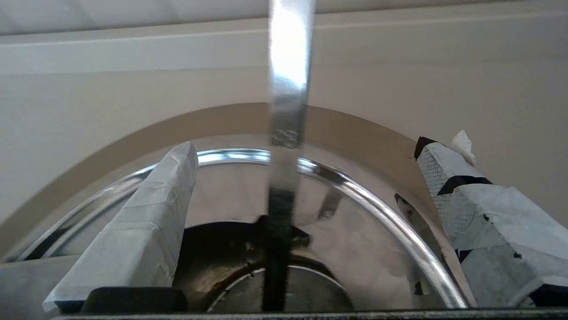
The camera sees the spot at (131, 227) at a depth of 0.075 metres.
